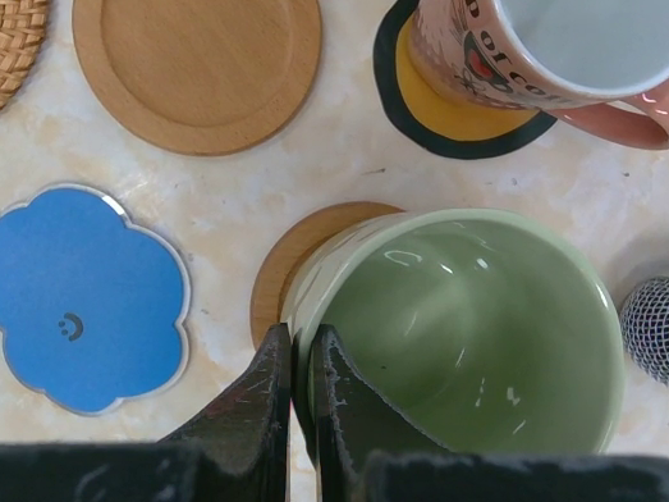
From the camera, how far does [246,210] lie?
0.218 meters

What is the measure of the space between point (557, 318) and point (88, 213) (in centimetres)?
16.6

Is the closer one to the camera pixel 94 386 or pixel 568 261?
pixel 568 261

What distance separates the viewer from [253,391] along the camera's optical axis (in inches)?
3.83

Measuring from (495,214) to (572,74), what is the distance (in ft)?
0.169

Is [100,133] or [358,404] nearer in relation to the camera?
[358,404]

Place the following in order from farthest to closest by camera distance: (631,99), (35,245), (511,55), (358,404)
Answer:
(35,245)
(631,99)
(511,55)
(358,404)

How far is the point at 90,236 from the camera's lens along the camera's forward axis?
0.206 metres

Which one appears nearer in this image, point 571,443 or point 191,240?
point 571,443

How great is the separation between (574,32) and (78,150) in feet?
0.576

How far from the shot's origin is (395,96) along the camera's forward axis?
0.737ft

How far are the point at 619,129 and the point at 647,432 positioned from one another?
6.36 inches

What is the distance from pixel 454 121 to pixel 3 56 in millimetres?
171

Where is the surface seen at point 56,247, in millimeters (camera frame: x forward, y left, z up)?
(204, 104, 1)

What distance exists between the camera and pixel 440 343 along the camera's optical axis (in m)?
0.195

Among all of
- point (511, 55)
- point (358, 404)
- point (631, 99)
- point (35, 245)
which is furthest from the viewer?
point (35, 245)

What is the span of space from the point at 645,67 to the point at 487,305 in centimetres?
8.2

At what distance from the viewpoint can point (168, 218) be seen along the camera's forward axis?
0.213m

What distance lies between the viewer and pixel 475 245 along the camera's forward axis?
0.553 feet

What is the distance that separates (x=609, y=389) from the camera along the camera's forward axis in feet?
0.483

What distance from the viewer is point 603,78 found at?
0.497ft

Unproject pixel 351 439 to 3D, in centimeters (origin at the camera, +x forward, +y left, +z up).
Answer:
(7.6, -0.2, -2.6)

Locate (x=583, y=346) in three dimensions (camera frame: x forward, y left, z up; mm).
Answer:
(155, -70, -27)
